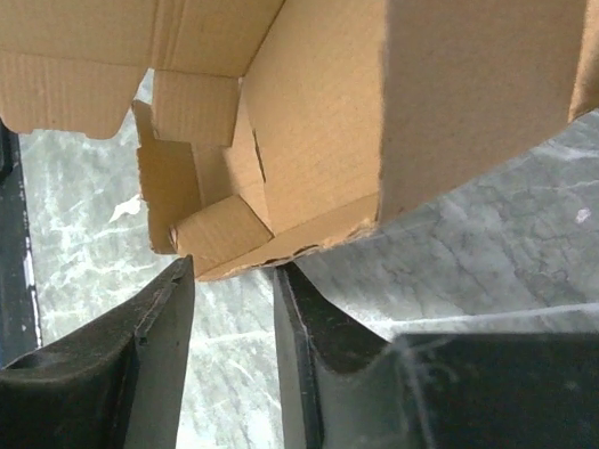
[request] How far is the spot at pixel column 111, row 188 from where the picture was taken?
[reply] 36.1 cm.
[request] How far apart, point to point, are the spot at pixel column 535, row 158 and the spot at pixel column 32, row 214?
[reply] 39.5 cm.
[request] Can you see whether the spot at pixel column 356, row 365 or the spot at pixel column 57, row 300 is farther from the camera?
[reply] The spot at pixel column 57, row 300.
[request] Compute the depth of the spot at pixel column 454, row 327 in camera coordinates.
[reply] 21.2 cm.
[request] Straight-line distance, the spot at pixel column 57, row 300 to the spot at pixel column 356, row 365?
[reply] 35.9 cm.
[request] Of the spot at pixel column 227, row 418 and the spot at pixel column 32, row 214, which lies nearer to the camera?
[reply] The spot at pixel column 227, row 418.
